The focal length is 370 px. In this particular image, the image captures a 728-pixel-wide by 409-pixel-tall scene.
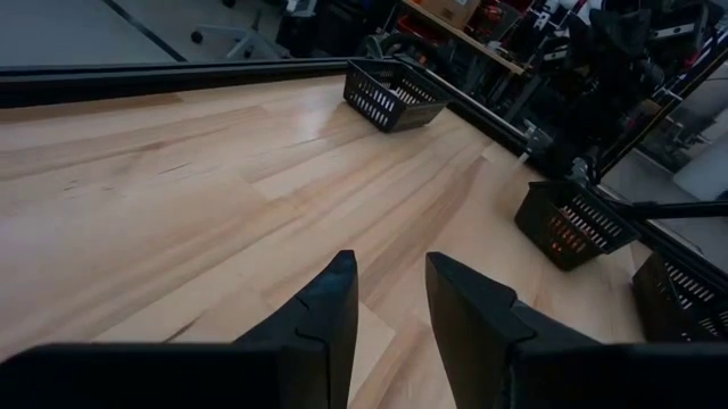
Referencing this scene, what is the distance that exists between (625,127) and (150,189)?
675 millimetres

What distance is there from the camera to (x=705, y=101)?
3582 mm

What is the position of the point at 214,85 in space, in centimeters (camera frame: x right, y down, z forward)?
(-16.3, -13.1, 39.2)

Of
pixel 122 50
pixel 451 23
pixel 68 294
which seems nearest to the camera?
pixel 68 294

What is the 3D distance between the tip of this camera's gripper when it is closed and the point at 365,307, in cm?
15.9

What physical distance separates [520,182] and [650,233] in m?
0.282

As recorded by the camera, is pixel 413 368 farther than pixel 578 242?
No

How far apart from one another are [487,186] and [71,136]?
456 mm

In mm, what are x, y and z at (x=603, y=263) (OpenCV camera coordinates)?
(322, 75, 496)

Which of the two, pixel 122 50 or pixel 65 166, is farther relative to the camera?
pixel 122 50

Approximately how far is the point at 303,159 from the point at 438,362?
220mm

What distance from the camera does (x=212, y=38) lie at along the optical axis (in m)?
2.508

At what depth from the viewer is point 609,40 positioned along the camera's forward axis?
436mm

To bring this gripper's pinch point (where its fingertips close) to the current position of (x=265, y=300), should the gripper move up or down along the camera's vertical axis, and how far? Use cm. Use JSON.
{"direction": "down", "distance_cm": 3.8}

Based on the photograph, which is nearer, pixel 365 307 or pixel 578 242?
pixel 365 307

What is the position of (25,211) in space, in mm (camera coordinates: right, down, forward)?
(-190, 2, 203)

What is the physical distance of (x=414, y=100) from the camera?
0.607 meters

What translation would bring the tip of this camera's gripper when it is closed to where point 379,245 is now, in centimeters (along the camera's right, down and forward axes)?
(0.1, 1.3, 20.6)

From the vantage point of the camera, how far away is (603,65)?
490mm

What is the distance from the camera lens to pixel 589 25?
0.465 metres

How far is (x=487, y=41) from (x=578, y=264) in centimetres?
284.1

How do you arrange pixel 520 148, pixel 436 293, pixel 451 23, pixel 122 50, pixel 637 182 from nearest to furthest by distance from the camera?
1. pixel 436 293
2. pixel 520 148
3. pixel 122 50
4. pixel 451 23
5. pixel 637 182

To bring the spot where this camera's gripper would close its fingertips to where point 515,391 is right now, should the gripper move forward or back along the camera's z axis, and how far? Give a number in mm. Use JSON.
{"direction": "back", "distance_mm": 50}

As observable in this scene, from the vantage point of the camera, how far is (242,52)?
93.78 inches

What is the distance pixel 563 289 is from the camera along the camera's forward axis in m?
0.397

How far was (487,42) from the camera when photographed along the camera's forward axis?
2.817 meters

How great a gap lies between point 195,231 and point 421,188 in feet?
0.843
